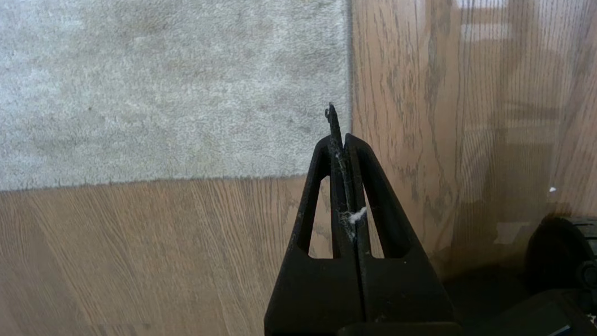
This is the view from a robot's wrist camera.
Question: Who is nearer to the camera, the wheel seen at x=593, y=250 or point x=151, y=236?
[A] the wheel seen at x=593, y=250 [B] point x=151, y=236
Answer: A

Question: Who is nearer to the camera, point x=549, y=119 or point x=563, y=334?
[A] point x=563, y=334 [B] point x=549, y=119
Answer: A

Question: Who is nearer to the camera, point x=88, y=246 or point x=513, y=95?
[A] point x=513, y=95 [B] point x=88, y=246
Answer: A

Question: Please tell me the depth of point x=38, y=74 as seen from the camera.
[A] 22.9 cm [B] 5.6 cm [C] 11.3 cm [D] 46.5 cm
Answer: D

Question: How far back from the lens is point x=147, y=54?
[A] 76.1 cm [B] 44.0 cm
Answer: B

